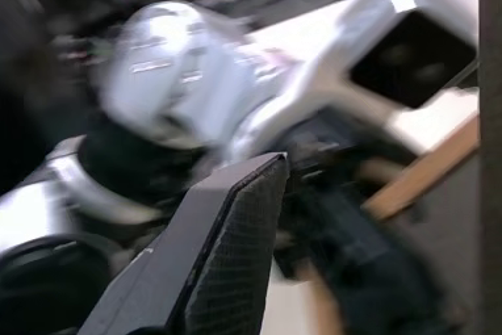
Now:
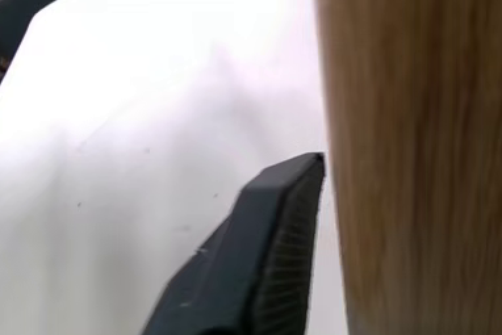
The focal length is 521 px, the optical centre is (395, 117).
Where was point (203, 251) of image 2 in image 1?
on the gripper
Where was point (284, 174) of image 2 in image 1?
on the gripper
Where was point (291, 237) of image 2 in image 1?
on the gripper
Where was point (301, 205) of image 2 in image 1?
on the gripper
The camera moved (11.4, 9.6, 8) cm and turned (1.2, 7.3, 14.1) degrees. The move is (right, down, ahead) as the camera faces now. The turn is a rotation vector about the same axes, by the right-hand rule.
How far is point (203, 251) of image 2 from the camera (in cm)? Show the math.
Match in image 1: it moves with the camera, so can't triangulate
Depth by eye ≈ 6.8 cm
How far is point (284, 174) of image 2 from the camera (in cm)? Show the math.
Match in image 1: it moves with the camera, so can't triangulate
Depth by eye ≈ 8.4 cm
